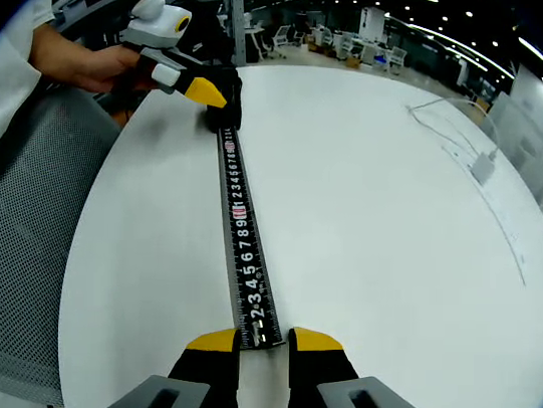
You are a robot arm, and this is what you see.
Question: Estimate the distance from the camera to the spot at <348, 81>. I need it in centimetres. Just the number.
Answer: 43.5

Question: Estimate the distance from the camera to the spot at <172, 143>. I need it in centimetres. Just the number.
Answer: 26.4

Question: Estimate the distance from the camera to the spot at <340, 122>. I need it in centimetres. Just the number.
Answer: 28.5

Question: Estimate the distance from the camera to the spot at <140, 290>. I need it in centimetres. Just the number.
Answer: 13.0

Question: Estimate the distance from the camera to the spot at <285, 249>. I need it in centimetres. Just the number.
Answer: 15.8

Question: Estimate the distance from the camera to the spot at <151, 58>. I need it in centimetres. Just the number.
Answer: 17.9

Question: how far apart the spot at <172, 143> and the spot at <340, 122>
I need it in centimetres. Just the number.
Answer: 24.1

